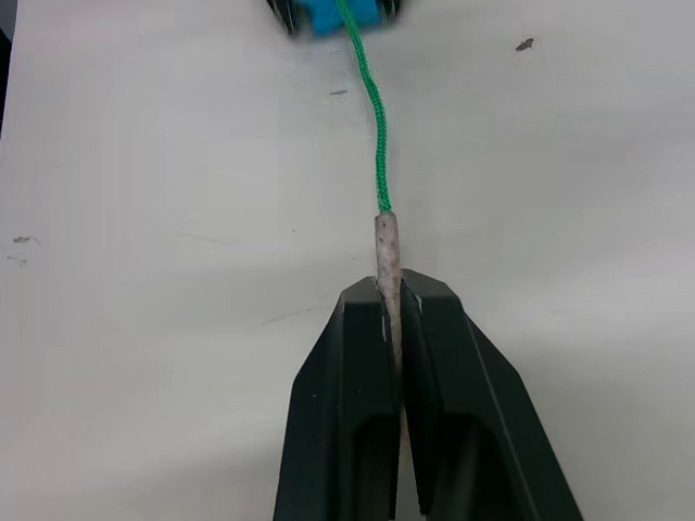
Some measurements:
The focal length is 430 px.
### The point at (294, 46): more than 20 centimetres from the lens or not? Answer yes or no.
No.

